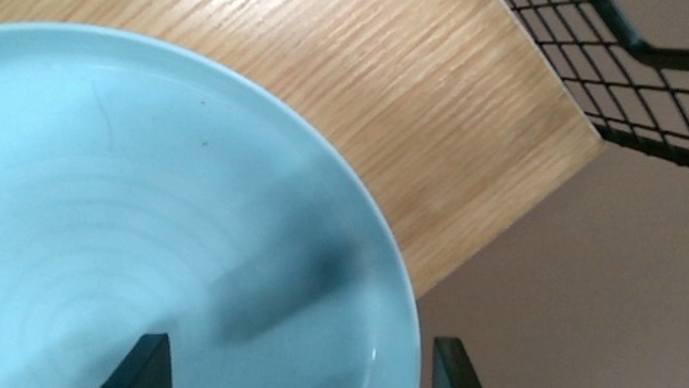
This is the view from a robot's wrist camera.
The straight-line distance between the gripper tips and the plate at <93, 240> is 0.07 meters.
